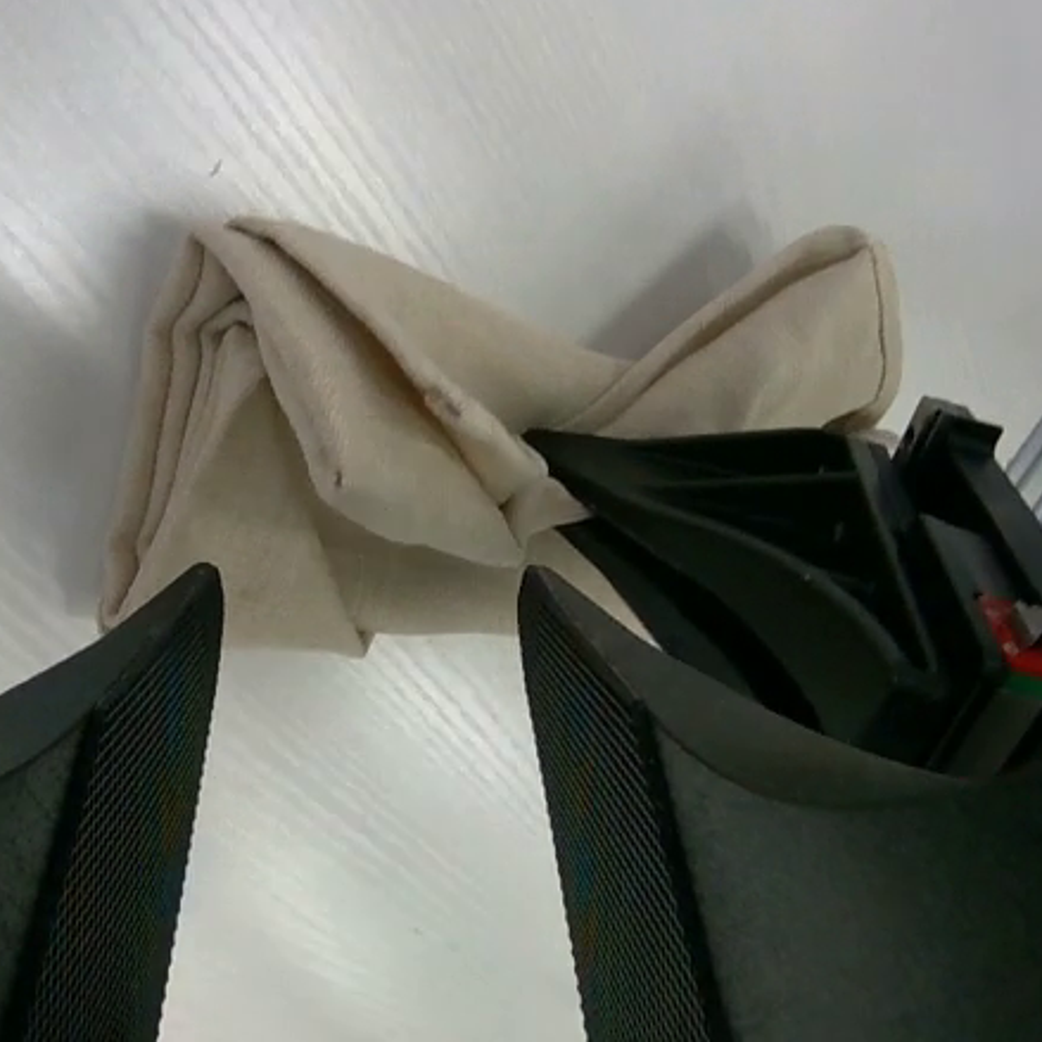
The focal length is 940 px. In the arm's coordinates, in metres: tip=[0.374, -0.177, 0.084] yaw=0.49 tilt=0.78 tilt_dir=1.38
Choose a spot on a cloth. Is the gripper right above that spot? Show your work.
Cloth: at (340, 407)
Spot straight below the gripper: (224, 498)
Error right in the image ~ 0.014 m
Error up in the image ~ 0.022 m
Image right, in the arm's axes = (cos(yaw), sin(yaw)) = (cos(0.49), sin(0.49)) = (0.882, 0.471)
Image up, in the arm's axes = (-sin(yaw), cos(yaw)) = (-0.471, 0.882)
Move = error right * image right + error up * image up = 0.014 * (0.882, 0.471) + 0.022 * (-0.471, 0.882) = (0.002, 0.026) m
Target = tip + move = (0.374, -0.177) + (0.002, 0.026) = (0.376, -0.151) m
Distance to move = sqrt(0.002**2 + 0.026**2) = 0.026 m
Lined up (within 0.02 m)? 0.026 >= 0.02, so no
